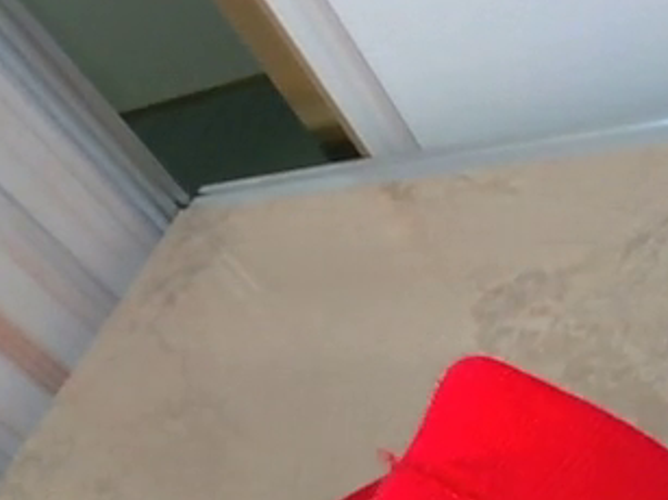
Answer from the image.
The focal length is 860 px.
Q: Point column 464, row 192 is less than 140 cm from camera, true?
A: yes
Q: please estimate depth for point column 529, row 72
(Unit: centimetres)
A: 75.6
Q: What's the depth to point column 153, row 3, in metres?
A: 3.187
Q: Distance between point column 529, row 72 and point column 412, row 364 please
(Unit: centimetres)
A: 29.9
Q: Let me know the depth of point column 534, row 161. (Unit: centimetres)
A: 68.3
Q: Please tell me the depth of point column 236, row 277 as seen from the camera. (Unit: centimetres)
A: 81.1
